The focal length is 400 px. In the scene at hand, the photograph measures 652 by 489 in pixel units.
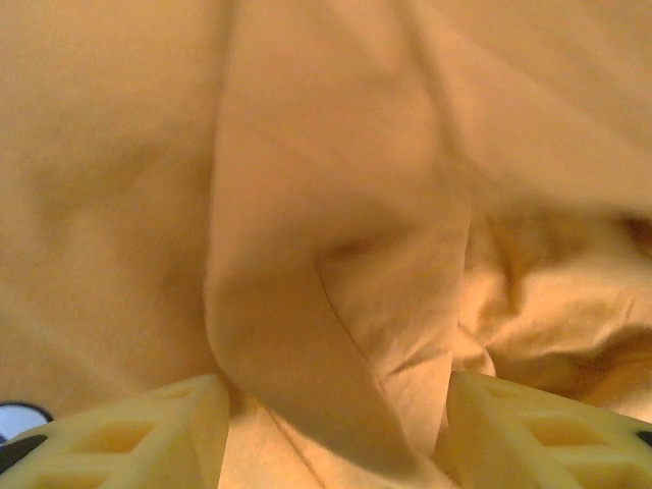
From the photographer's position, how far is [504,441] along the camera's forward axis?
64 mm

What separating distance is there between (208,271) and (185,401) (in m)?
0.034

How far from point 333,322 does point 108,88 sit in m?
0.081

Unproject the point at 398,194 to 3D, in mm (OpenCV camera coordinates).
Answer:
(19, -14, 113)

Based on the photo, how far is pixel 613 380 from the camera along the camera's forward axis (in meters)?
0.135

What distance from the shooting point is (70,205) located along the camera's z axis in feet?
0.303

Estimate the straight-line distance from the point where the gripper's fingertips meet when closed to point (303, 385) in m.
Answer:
0.014

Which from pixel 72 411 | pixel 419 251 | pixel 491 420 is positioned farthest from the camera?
pixel 419 251

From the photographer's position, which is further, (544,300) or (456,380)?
(544,300)

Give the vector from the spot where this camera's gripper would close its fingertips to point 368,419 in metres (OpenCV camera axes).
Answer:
(0.009, 0.012, 0.014)

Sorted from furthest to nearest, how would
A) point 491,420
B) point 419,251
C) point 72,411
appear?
point 419,251 → point 72,411 → point 491,420

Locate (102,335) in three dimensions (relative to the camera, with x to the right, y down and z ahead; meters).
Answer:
(-0.055, 0.022, 0.095)

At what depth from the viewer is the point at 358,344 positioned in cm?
11.2

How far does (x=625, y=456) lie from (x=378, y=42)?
104 mm

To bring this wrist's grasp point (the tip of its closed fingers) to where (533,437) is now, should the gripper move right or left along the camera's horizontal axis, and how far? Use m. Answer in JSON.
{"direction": "right", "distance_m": 0.030}

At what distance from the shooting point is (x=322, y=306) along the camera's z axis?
111mm

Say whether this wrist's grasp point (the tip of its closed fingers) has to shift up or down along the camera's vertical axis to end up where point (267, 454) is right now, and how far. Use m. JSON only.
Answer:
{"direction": "down", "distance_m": 0.024}

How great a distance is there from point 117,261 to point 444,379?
93 mm

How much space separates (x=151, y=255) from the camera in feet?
0.324

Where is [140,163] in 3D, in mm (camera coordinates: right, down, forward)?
(-46, -20, 97)

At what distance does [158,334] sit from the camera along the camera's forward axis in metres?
0.100

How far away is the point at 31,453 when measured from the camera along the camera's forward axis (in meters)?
0.059

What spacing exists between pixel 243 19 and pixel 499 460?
0.359 ft

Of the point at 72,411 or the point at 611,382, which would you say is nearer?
the point at 72,411

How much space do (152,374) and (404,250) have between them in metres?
0.075

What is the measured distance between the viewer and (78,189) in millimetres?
92

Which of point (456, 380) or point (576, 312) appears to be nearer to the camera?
point (456, 380)
